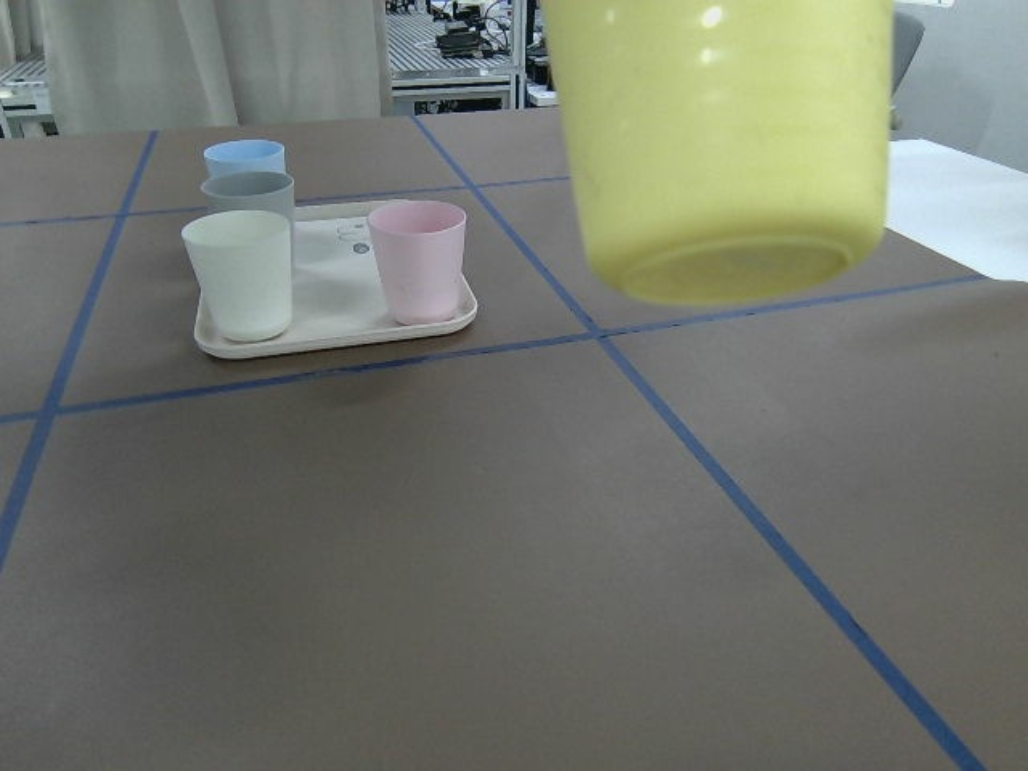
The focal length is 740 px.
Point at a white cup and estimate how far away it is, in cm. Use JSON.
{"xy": [236, 249], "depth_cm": 52.1}
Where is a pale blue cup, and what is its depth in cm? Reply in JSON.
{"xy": [236, 156], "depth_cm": 74.2}
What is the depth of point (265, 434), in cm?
47.6
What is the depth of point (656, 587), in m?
0.370
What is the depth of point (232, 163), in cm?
69.6
